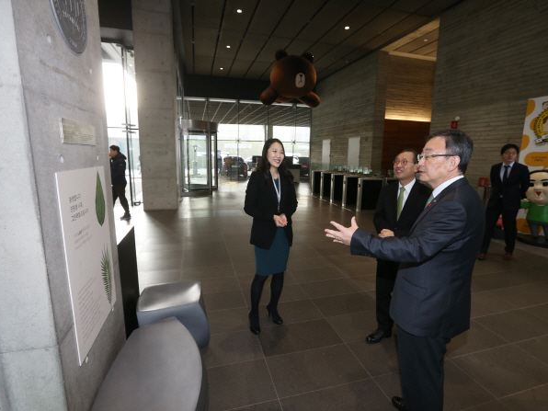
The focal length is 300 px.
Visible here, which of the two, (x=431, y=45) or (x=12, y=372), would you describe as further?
(x=431, y=45)

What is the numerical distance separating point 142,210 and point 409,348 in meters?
8.47

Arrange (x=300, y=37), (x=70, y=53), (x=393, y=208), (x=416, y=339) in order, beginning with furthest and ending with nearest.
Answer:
(x=300, y=37)
(x=393, y=208)
(x=416, y=339)
(x=70, y=53)

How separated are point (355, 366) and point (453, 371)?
2.48 ft

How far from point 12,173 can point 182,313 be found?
1.61 metres

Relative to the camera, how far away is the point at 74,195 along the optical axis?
123cm

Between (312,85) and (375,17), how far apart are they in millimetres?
5817

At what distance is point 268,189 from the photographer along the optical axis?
2622 mm

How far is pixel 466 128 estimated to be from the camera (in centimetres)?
755

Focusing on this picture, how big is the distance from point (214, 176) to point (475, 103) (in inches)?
406

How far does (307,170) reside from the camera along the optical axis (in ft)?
64.8

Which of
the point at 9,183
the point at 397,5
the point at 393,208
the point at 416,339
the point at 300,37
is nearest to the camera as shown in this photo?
the point at 9,183

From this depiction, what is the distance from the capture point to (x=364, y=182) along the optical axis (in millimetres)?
9065

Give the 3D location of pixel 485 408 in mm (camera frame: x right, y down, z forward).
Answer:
(1404, 1345, 1928)

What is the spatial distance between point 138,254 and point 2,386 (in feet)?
13.1

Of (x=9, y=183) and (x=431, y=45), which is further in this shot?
(x=431, y=45)

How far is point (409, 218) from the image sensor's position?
7.87ft

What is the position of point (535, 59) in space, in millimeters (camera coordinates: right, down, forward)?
(5374, -3002, 5950)

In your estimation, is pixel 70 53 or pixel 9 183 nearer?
pixel 9 183

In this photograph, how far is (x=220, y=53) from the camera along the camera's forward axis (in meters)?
12.1

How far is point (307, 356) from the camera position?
2440mm

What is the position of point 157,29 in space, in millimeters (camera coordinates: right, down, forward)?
(-3003, -4546, 7810)

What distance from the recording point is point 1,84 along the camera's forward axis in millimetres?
896
